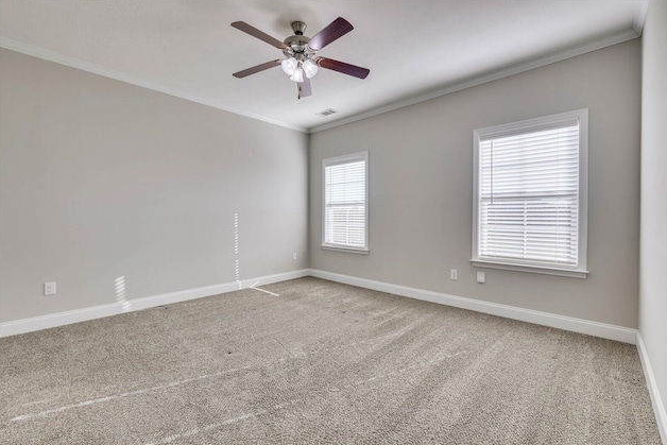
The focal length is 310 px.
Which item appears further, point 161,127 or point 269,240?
point 269,240

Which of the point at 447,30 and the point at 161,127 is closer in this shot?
the point at 447,30

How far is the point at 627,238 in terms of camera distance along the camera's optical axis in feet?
8.86

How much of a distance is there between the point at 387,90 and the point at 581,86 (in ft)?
6.44

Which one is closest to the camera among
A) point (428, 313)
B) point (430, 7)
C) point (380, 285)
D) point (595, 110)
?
point (430, 7)

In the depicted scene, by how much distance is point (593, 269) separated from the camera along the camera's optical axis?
9.40 ft

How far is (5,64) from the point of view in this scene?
288 cm

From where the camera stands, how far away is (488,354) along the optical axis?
99.8 inches

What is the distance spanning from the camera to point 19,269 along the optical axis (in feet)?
9.69

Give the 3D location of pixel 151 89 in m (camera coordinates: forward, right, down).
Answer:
(3.79, -2.20, -1.61)

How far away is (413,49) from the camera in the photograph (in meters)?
2.95

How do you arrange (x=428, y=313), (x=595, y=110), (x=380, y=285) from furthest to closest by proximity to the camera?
(x=380, y=285) → (x=428, y=313) → (x=595, y=110)

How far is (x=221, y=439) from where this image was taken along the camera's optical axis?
1.57 metres

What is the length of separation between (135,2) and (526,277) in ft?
13.8

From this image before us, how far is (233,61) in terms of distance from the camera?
10.4ft

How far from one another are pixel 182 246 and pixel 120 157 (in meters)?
1.26

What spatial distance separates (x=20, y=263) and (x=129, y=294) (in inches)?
39.4

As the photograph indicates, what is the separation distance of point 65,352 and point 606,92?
16.9ft

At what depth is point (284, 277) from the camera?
17.4 feet

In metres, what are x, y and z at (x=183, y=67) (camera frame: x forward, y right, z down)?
(3.33, -1.60, -1.65)

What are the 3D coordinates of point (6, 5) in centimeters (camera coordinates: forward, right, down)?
(236, -246, -163)

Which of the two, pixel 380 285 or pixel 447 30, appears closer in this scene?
pixel 447 30

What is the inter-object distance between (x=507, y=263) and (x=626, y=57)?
2.08 m
